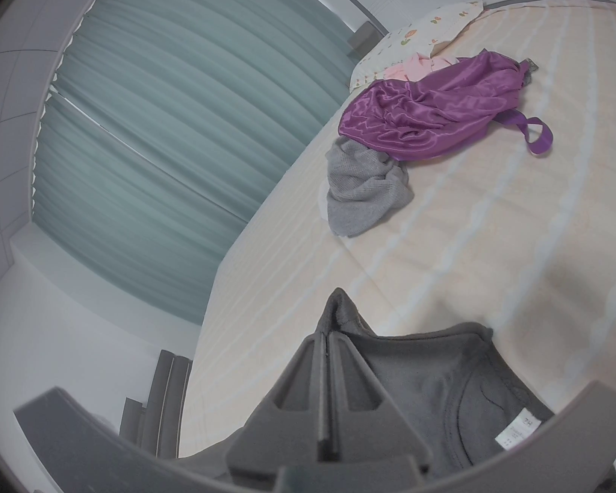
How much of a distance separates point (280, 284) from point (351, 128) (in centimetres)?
35.2

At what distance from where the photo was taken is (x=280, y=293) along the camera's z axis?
42.1 centimetres

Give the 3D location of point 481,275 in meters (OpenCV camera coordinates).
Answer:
(0.158, 0.029, 0.139)

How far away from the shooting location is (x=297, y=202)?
24.55 inches

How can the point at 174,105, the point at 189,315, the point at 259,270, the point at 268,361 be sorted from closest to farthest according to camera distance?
the point at 268,361, the point at 259,270, the point at 174,105, the point at 189,315

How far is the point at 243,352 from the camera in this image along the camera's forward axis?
42.7cm

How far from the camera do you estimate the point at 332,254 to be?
13.45 inches

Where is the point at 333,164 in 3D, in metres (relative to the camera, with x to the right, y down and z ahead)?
(0.039, -0.131, 0.292)

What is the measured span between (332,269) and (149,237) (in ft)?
6.66

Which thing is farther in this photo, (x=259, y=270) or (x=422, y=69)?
(x=259, y=270)

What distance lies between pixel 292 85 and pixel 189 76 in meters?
0.75

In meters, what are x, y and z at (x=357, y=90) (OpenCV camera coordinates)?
(0.233, -0.758, 0.763)

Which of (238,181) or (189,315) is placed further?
(189,315)

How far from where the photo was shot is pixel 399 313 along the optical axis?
0.19 meters

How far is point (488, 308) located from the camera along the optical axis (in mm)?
122

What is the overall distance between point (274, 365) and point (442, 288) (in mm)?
292

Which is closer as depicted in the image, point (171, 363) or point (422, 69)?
point (422, 69)

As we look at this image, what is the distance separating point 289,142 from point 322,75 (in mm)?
577

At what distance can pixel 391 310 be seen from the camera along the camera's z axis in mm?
203

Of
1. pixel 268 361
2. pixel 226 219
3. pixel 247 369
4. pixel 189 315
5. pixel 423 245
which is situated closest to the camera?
pixel 423 245

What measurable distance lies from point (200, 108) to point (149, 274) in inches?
70.06

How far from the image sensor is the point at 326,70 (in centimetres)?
110.2

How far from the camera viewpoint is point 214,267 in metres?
1.89
